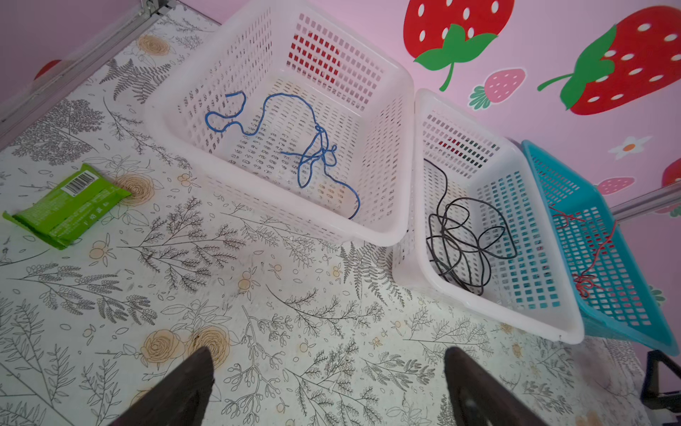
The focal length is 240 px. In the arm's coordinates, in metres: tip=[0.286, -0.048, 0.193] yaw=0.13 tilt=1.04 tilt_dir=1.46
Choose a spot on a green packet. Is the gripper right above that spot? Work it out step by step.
Green packet: pixel (65, 213)
Where the gripper would land: (258, 370)
Gap right in the image ≈ -0.194 m
Gap up in the image ≈ 0.117 m
Image right, in the arm's axes = (cos(yaw), sin(yaw)) = (cos(0.13), sin(0.13)) = (0.992, 0.130)
Image up, in the arm's axes = (-sin(yaw), cos(yaw)) = (-0.130, 0.992)
Move = gap right * image right + gap up * image up = -0.194 * (0.992, 0.130) + 0.117 * (-0.130, 0.992) = (-0.208, 0.091) m
Target = tip + move = (0.286, -0.048) + (-0.208, 0.091) = (0.078, 0.043) m
Distance to move = sqrt((-0.208)^2 + 0.091^2) = 0.227 m
Lined up (within 0.02 m)? 0.227 >= 0.02, so no
